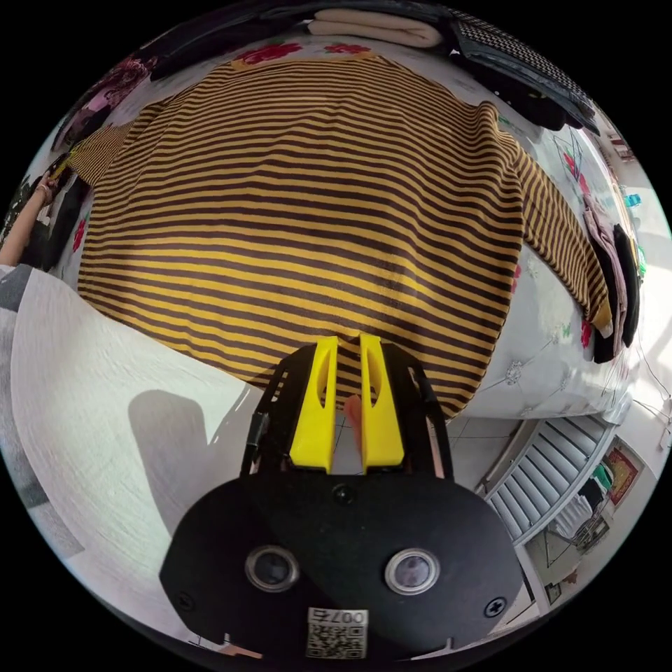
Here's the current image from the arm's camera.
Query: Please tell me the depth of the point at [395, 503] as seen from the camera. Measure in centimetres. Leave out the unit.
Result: 4.1
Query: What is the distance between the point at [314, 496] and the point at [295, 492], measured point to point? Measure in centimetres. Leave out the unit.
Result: 0.6
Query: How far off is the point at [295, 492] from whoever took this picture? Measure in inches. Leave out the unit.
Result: 1.8
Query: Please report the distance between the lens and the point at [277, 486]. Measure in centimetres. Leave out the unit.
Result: 4.6
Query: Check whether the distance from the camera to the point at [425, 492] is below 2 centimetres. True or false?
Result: False.
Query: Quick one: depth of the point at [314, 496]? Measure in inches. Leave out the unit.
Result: 1.7
